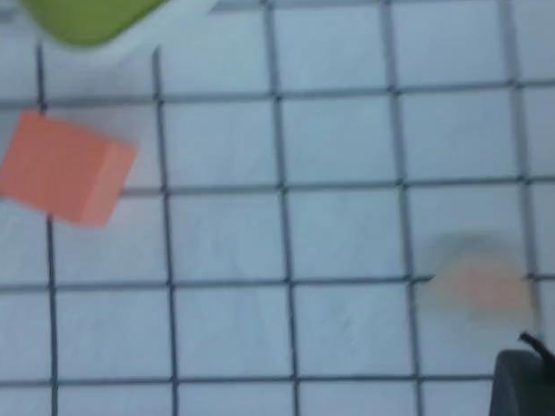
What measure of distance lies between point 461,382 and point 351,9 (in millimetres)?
162

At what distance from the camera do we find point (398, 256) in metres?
0.33

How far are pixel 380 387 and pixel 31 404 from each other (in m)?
0.14

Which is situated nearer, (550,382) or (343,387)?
(550,382)

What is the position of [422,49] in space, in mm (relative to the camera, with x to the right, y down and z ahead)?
(61, -67, 339)

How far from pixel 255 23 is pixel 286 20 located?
1.3 cm

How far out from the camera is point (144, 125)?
0.34m

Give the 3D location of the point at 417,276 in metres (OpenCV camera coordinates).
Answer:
(0.057, 0.028, 0.327)

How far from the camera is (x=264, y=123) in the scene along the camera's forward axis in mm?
340

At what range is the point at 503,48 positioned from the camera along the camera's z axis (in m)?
0.34

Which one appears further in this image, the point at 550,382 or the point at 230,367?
the point at 230,367

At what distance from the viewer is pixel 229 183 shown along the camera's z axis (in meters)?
0.34

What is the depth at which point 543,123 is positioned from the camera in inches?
13.03

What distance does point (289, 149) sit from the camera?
337mm

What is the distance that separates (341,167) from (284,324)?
0.07m

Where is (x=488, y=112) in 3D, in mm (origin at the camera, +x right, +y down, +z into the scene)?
(88, -40, 333)

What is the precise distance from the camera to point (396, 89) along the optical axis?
0.34m

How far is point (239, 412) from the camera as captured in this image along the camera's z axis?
0.33 meters

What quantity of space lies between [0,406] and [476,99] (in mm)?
233

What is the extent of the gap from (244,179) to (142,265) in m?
0.06

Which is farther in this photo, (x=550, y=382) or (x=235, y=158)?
(x=235, y=158)
